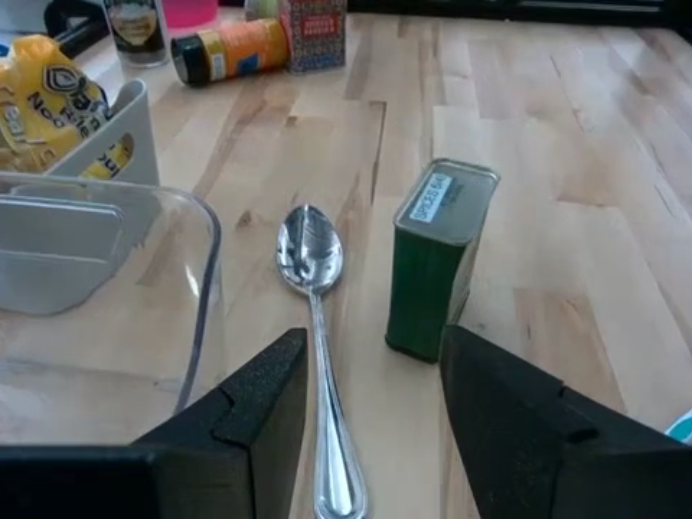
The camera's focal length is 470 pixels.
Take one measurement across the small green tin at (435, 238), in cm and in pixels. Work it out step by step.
Actual size: about 9.6 cm
Edge pixels: (405, 354), (456, 161)
Size in the image = sqrt((456 - 405)^2 + (354 - 161)^2) = 200 px
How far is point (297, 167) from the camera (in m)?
0.364
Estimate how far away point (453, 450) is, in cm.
20.2
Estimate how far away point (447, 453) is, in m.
0.201
